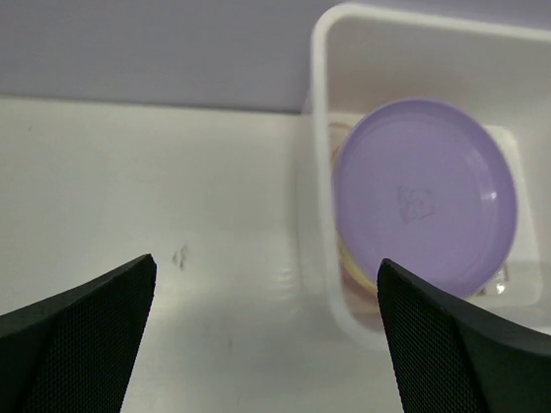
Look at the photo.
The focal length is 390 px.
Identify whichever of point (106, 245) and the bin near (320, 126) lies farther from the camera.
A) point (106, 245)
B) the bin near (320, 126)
A) point (106, 245)
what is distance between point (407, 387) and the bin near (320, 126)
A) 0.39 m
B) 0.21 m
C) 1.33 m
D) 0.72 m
B) 0.21 m
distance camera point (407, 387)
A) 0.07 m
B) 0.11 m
B) 0.11 m
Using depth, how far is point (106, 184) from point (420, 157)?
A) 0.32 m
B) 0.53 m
A) 0.32 m
